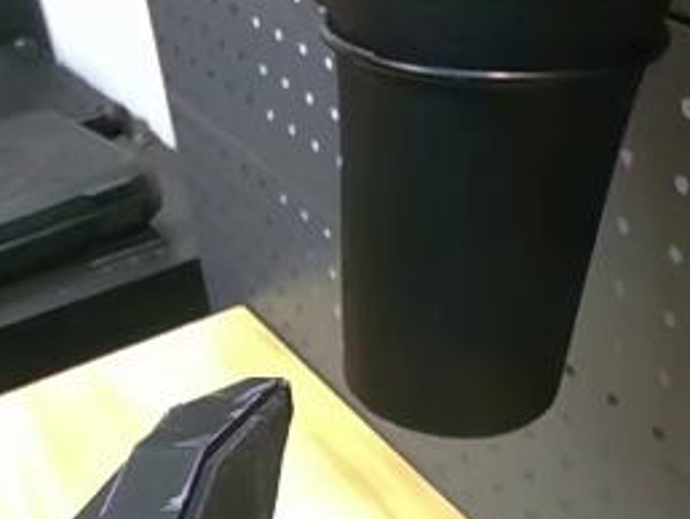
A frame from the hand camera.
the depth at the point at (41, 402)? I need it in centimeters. 66
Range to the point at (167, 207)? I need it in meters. 1.10
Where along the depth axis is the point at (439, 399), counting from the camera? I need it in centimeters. 28
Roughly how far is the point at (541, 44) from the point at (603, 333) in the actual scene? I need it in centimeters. 18
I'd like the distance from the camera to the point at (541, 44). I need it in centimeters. 23
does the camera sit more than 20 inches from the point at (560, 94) no
